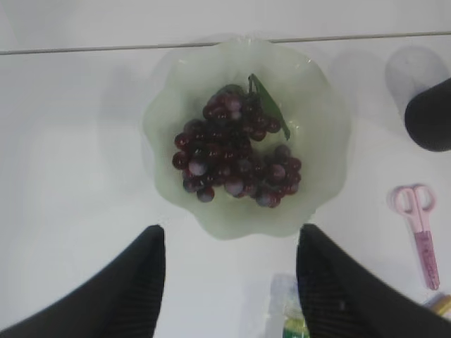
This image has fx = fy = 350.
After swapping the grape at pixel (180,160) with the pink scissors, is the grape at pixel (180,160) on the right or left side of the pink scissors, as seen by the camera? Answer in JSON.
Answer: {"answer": "right"}
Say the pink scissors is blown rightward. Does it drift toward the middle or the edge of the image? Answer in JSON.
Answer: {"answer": "the edge"}
